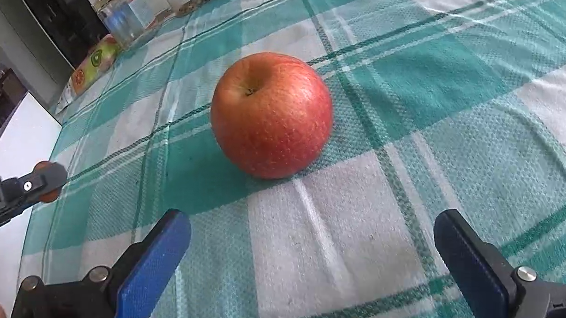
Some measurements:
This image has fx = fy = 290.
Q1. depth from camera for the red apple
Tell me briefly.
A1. The depth is 5 inches.

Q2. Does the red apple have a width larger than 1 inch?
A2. yes

